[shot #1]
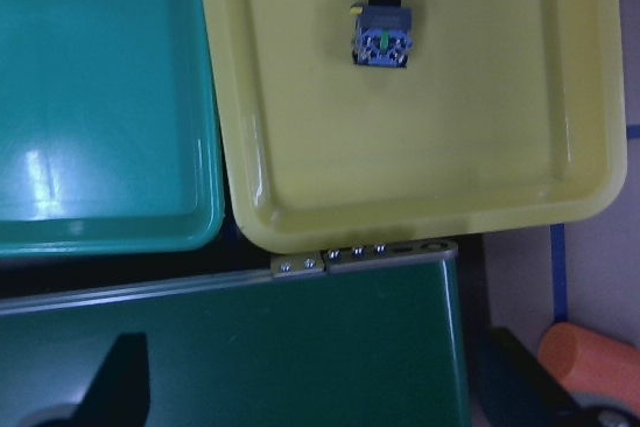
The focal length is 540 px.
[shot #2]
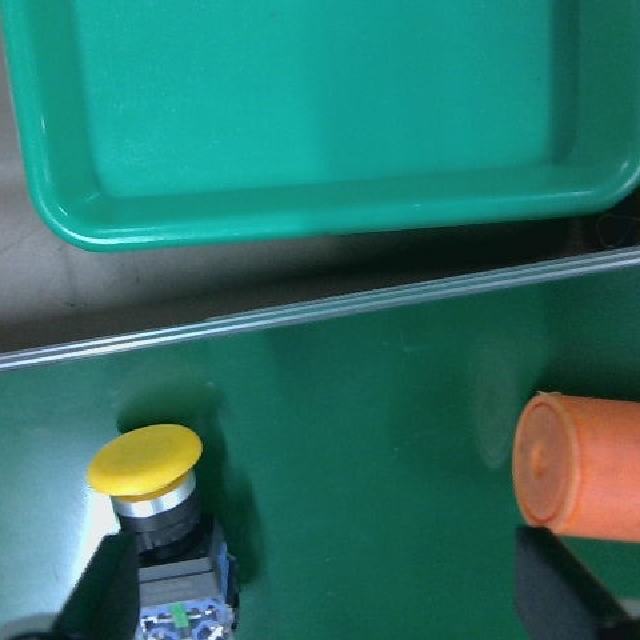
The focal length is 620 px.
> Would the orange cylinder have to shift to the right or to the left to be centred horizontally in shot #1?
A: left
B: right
A
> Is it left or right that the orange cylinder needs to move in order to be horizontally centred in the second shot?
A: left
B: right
A
